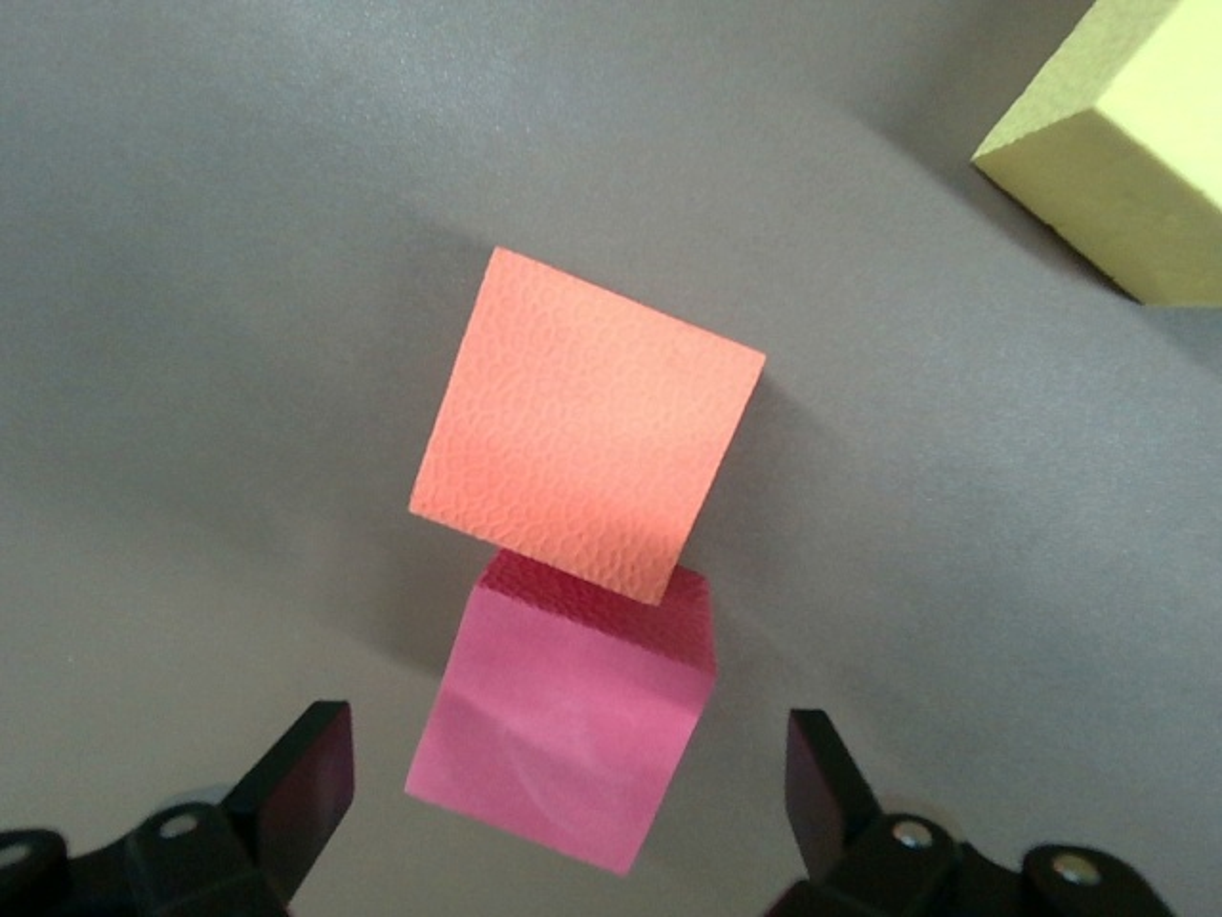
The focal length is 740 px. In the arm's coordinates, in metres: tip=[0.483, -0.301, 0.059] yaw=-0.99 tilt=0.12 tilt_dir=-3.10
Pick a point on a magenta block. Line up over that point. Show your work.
Magenta block: pixel (575, 686)
Going straight down, the gripper lands at: (575, 724)
Offset right in the image: about 0.000 m
Offset up in the image: about 0.009 m
Image right, in the arm's axes = (cos(yaw), sin(yaw)) = (cos(-0.99), sin(-0.99)) = (0.549, -0.836)
Image up, in the arm's axes = (-sin(yaw), cos(yaw)) = (0.836, 0.549)
Move = offset right * image right + offset up * image up = 0.000 * (0.549, -0.836) + 0.009 * (0.836, 0.549) = (0.008, 0.005) m
Goal = tip + move = (0.483, -0.301) + (0.008, 0.005) = (0.491, -0.296) m
Length of the move = sqrt(0.008^2 + 0.005^2) = 0.009 m
Already lined up (within 0.02 m)? 0.009 < 0.02, so yes
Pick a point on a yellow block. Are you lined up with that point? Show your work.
Yellow block: pixel (1110, 144)
Going straight down, the gripper lands at: (575, 724)
Offset right in the image: about 0.111 m
Offset up in the image: about 0.125 m
Image right, in the arm's axes = (cos(yaw), sin(yaw)) = (cos(-0.99), sin(-0.99)) = (0.549, -0.836)
Image up, in the arm's axes = (-sin(yaw), cos(yaw)) = (0.836, 0.549)
Move = offset right * image right + offset up * image up = 0.111 * (0.549, -0.836) + 0.125 * (0.836, 0.549) = (0.165, -0.024) m
Goal = tip + move = (0.483, -0.301) + (0.165, -0.024) = (0.648, -0.325) m
Length of the move = sqrt(0.165^2 + (-0.024)^2) = 0.167 m
Lined up (within 0.02 m)? 0.167 >= 0.02, so no
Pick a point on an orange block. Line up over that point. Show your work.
Orange block: pixel (592, 409)
Going straight down, the gripper lands at: (575, 724)
Offset right in the image: about 0.006 m
Offset up in the image: about 0.074 m
Image right, in the arm's axes = (cos(yaw), sin(yaw)) = (cos(-0.99), sin(-0.99)) = (0.549, -0.836)
Image up, in the arm's axes = (-sin(yaw), cos(yaw)) = (0.836, 0.549)
Move = offset right * image right + offset up * image up = 0.006 * (0.549, -0.836) + 0.074 * (0.836, 0.549) = (0.065, 0.036) m
Goal = tip + move = (0.483, -0.301) + (0.065, 0.036) = (0.548, -0.265) m
Length of the move = sqrt(0.065^2 + 0.036^2) = 0.074 m
Already lined up (within 0.02 m)? 0.074 >= 0.02, so no
